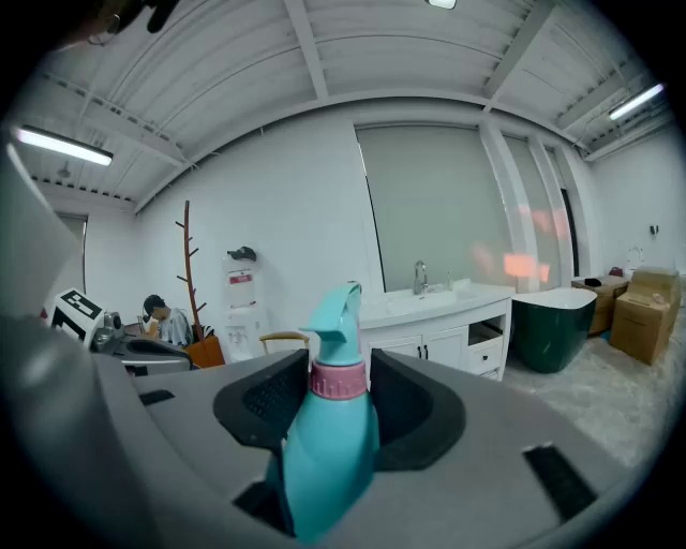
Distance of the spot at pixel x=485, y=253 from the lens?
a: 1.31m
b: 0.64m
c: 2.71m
a
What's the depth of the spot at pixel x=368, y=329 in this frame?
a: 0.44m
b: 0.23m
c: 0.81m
c
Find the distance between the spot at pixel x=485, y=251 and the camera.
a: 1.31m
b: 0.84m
a
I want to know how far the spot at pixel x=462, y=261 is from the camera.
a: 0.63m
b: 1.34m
b
